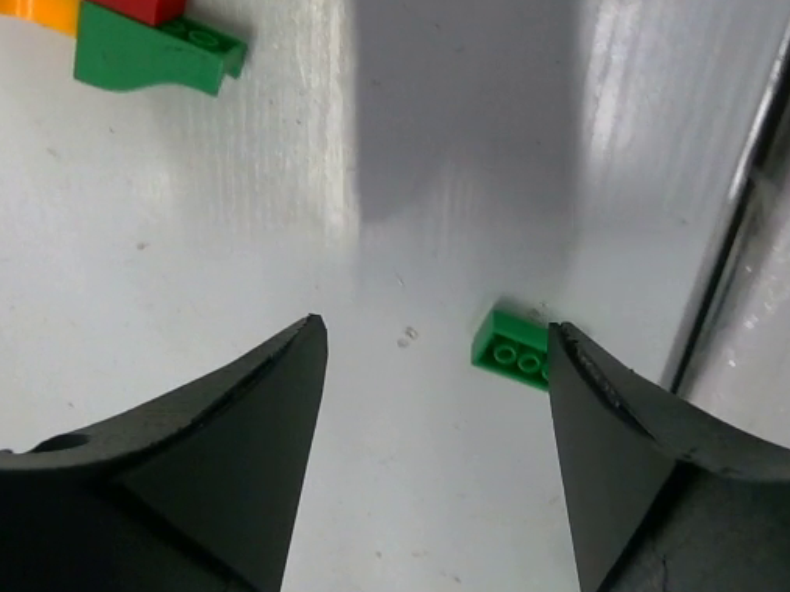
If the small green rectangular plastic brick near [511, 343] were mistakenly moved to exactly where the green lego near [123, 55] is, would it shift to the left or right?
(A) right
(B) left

B

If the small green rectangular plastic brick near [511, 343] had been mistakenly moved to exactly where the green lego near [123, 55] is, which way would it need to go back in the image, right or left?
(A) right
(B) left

A

